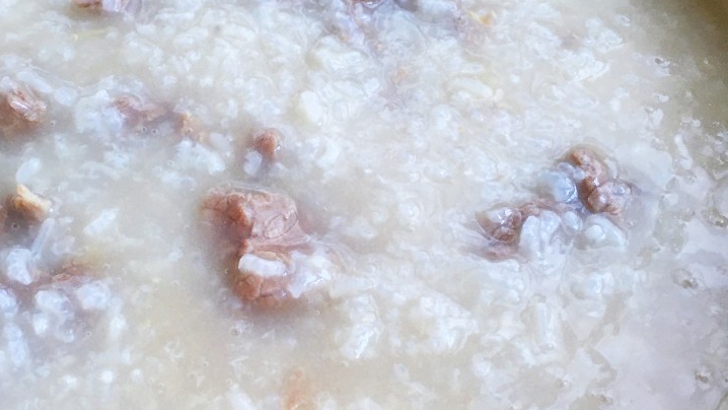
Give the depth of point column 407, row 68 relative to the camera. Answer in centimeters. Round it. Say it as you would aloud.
Forty-three centimetres.
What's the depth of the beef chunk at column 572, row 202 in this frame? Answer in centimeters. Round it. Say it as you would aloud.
Forty centimetres.
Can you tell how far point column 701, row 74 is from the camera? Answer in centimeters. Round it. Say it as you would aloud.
Forty-three centimetres.
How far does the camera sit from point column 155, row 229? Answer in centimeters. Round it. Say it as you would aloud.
Forty centimetres.
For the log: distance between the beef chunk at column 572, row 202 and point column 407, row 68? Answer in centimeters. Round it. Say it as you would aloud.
Six centimetres.
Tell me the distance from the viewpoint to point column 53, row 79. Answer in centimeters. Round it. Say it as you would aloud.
Forty-two centimetres.
